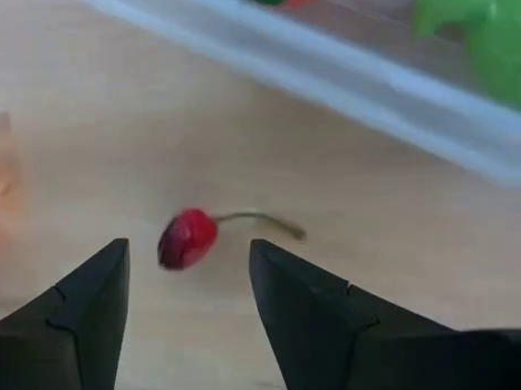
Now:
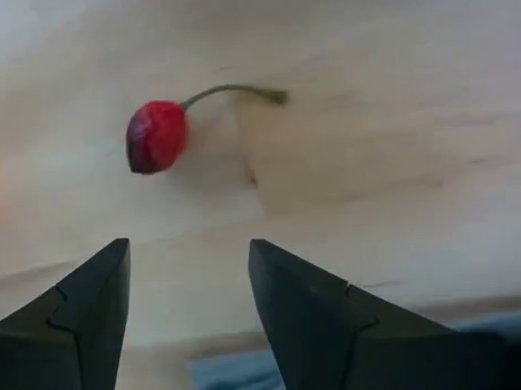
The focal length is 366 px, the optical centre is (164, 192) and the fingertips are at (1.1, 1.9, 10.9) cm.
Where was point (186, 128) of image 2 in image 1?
[217, 242]
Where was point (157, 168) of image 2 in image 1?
[183, 267]
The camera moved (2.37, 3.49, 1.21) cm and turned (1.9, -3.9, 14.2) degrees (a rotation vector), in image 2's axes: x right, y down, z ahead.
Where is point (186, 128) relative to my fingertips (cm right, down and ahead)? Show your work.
Match in image 1: (217, 242)
Lens distortion: small
Corrected for the turn = (217, 242) rotated by (-1.9, 3.9, -14.2) degrees = (255, 237)
Shift in y = 237 - 128 = 109 px
Pixels from centre = 237 - 192 = 45 px
Depth = (focal length * move down - pixels from centre * move ahead) / shift = (366 * 3.49 - 45 * 1.21) / 109 = (1277.34 - 54.45) / 109 = 1222.89 / 109 = 11.2 cm
Right of the camera = (x - centre x) * depth / focal length = (186 - 164) * 11.2 / 366 = 0.7 cm
Down from the camera = (y - centre y) * depth / focal length = (128 - 192) * 11.2 / 366 = -2.0 cm
From the fingertips = (right, down, depth) - fingertips = (0.7, -2.0, 11.2) - (1.1, 1.9, 10.9) = (-0.4, -3.9, 0.3) cm
Would closing now pinch that exact spot? no
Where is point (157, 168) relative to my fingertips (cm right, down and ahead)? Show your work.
Match in image 1: (183, 267)
Lens distortion: small
Corrected for the turn = (183, 267) rotated by (-1.9, 3.9, -14.2) degrees = (228, 270)
Shift in y = 270 - 168 = 102 px
Pixels from centre = 270 - 192 = 78 px
Depth = (focal length * move down - pixels from centre * move ahead) / shift = (366 * 3.49 - 78 * 1.21) / 102 = (1277.34 - 94.38) / 102 = 1182.96 / 102 = 11.6 cm
Right of the camera = (x - centre x) * depth / focal length = (157 - 164) * 11.6 / 366 = -0.2 cm
Down from the camera = (y - centre y) * depth / focal length = (168 - 192) * 11.6 / 366 = -0.8 cm
From the fingertips = (right, down, depth) - fingertips = (-0.2, -0.8, 11.6) - (1.1, 1.9, 10.9) = (-1.3, -2.7, 0.7) cm
Would closing now pinch that exact spot? no
